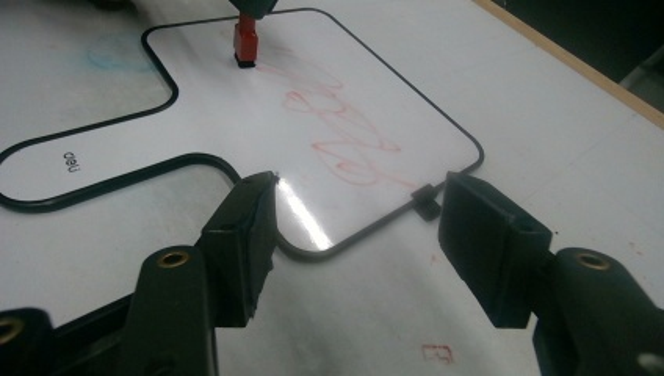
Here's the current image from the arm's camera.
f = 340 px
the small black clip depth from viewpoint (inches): 7.6
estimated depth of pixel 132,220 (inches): 6.0
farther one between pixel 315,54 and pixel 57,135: pixel 315,54
